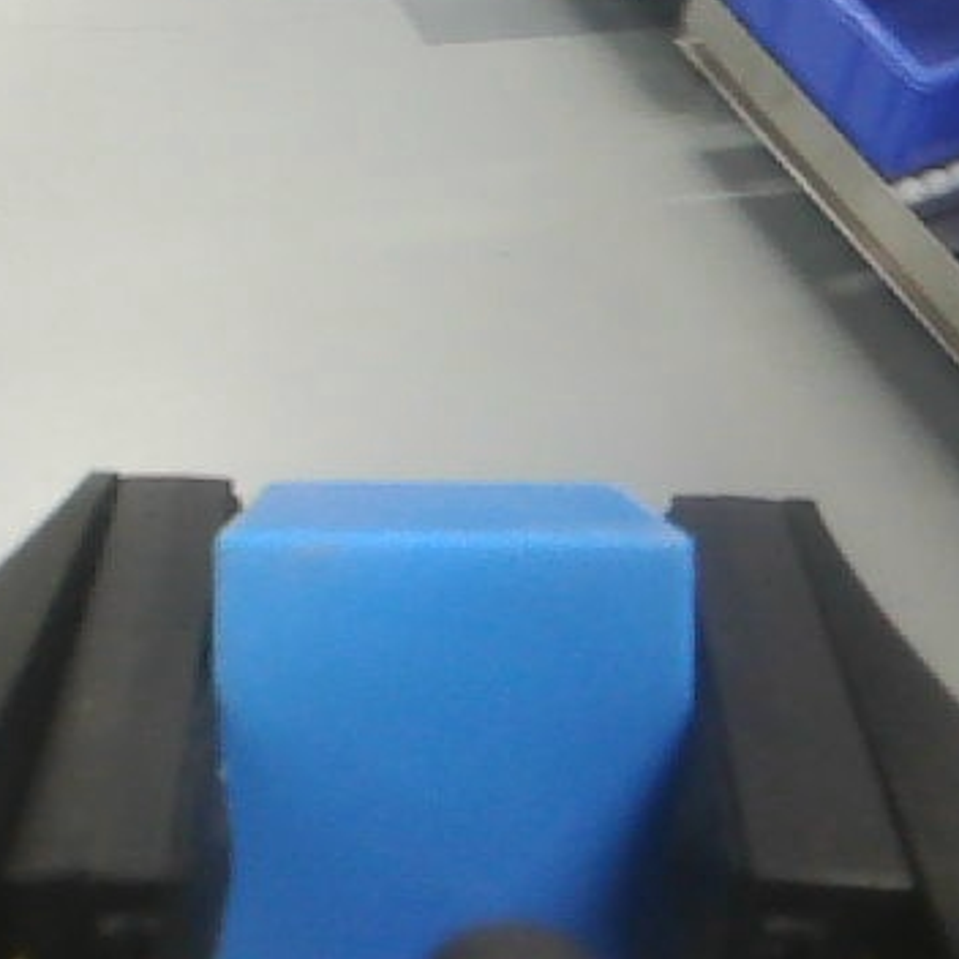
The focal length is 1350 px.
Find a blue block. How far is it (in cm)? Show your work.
Position in the image: (459, 734)
Edge pixels: (454, 931), (457, 482)
Apparent span = sqrt((457 - 454)^2 + (931 - 482)^2) = 449 px
Physical span ≈ 3.4 cm
Distance from the camera = focal length * physical span / apparent span = 1350 * 3.4 / 449 = 10.2 cm
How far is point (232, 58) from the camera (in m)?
1.737
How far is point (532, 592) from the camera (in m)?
0.102
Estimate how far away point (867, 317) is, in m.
1.611
